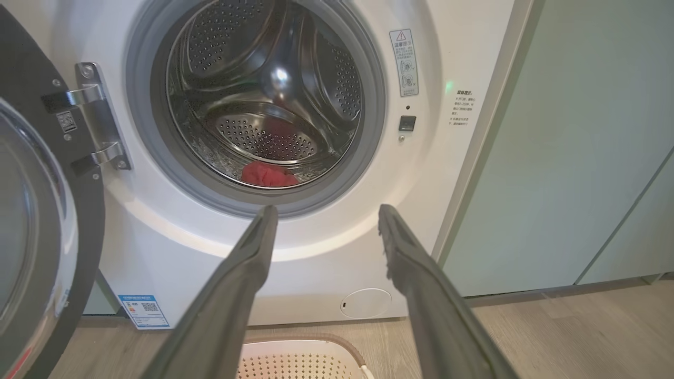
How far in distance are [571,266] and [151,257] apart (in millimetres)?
897

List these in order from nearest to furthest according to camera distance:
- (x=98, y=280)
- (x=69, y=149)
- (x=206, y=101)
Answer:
(x=69, y=149)
(x=206, y=101)
(x=98, y=280)

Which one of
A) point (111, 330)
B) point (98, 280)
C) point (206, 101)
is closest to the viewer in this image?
point (206, 101)

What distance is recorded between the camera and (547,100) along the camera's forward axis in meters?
0.364

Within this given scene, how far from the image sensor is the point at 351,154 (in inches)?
15.59

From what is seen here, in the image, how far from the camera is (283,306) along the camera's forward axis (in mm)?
537

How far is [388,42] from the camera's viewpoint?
1.034 ft

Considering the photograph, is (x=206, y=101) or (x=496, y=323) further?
(x=496, y=323)

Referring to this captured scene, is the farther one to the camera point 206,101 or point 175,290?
point 175,290

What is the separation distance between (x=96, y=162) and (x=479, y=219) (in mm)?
593

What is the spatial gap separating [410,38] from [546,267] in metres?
0.612

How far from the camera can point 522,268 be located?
0.575 metres

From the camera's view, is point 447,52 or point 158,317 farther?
point 158,317

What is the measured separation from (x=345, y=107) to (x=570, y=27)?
0.998 ft

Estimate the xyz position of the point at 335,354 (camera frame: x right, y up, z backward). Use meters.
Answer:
(0.000, -0.292, -0.435)

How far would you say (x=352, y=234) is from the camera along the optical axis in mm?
458

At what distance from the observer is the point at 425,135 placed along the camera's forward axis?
0.378 metres

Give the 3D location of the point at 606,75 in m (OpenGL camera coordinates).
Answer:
(0.392, 0.155, -0.354)

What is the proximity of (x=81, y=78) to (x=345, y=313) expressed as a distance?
1.959 ft

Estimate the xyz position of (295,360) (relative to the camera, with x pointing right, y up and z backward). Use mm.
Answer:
(-71, -317, -455)

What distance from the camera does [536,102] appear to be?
14.33 inches

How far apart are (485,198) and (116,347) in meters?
0.807

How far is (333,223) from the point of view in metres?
0.455
